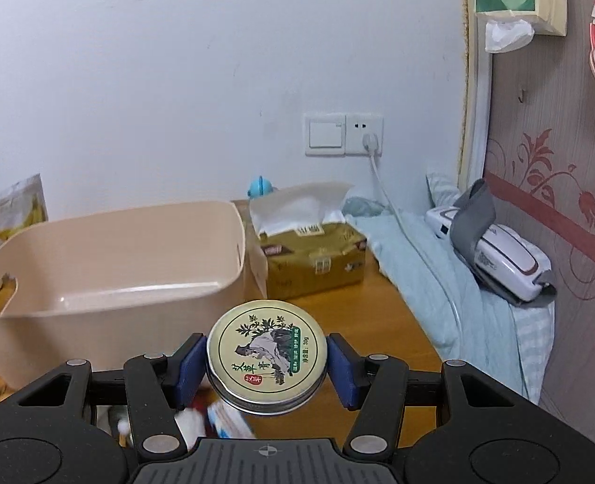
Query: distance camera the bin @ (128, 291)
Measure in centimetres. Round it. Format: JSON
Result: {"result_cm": 43}
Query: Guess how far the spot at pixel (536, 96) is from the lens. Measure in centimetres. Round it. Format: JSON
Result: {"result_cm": 53}
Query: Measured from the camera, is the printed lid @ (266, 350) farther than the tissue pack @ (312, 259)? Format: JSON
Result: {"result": false}
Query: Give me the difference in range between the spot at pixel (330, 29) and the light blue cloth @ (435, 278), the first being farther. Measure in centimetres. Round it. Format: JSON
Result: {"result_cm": 14}
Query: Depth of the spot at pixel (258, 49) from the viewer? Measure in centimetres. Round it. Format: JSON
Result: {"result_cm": 61}
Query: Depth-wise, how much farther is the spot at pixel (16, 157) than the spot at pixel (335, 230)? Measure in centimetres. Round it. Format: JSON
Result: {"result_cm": 14}
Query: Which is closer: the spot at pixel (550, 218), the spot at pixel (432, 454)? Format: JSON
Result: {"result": "spot at pixel (432, 454)"}
